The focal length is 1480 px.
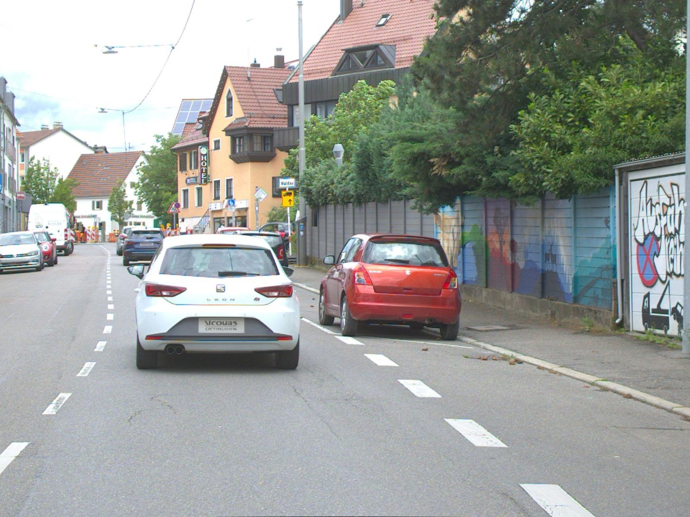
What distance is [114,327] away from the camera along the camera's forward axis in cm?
2232

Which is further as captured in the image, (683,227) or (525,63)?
(525,63)

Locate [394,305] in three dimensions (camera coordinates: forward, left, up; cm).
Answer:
(2078, -70, -65)

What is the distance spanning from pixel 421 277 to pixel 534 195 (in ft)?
12.8

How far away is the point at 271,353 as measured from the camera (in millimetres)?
14751

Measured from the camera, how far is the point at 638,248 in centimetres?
2088

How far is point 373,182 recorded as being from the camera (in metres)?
38.7

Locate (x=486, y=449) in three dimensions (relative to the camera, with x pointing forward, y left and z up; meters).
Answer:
(10.61, -1.01, -1.36)

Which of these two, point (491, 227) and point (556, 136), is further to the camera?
point (491, 227)

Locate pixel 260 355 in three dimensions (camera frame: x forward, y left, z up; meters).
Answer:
(14.75, 0.84, -0.96)

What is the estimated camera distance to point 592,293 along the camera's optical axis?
2289cm

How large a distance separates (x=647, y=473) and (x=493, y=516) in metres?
2.03

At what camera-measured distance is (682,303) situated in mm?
19499

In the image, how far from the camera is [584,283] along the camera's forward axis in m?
23.2

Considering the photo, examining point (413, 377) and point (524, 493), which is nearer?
point (524, 493)

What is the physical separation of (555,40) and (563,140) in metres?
2.14

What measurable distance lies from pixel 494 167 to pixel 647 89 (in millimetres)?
3759

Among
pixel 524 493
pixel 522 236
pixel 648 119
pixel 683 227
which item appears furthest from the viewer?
pixel 522 236

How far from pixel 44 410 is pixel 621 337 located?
1059 cm

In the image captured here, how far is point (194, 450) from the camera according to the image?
33.5 ft

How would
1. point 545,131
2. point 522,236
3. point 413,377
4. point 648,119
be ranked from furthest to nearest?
point 522,236 > point 545,131 > point 648,119 > point 413,377

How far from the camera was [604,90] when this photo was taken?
2124cm

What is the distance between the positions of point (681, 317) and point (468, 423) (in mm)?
8304
